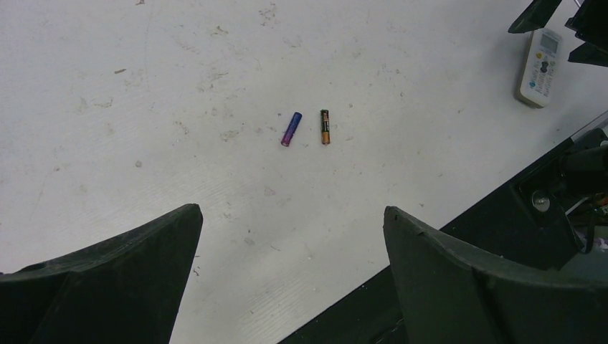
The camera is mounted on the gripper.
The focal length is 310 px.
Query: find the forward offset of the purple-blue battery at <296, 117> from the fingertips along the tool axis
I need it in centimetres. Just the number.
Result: 20.7
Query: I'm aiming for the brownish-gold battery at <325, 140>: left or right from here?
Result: right
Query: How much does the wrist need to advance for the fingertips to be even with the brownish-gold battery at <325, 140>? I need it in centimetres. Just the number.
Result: 19.0
